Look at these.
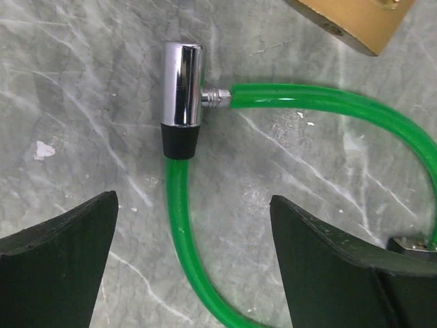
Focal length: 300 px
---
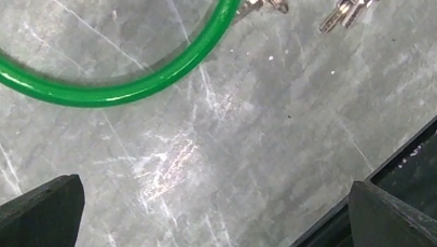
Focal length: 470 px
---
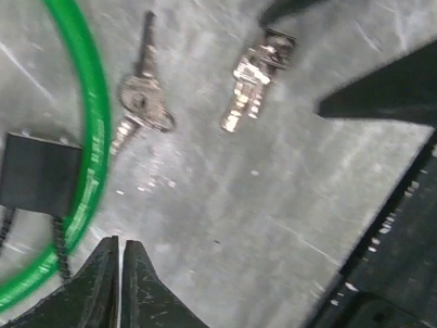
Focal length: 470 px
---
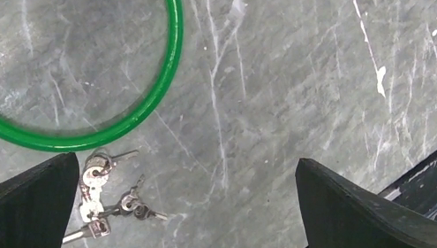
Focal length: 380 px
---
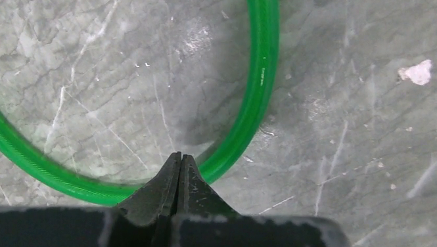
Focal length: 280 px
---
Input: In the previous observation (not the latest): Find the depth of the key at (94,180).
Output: 0.31 m
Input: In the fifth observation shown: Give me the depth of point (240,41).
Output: 0.13 m
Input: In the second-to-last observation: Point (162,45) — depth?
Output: 0.31 m
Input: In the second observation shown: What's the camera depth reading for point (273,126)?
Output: 0.31 m
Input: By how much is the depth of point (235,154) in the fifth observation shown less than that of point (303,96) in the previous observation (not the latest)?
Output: 0.22 m
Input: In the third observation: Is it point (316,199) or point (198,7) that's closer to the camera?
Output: point (198,7)
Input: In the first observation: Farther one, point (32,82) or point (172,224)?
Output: point (172,224)
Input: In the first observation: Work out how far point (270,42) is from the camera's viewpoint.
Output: 0.16 m
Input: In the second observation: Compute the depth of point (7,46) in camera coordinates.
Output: 0.27 m
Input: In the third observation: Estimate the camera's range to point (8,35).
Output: 0.19 m
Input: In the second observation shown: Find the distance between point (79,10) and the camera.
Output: 0.27 m
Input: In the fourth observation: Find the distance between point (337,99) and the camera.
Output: 0.39 m
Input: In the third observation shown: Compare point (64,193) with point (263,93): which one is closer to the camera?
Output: point (64,193)
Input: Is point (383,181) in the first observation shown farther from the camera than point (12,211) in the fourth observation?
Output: yep
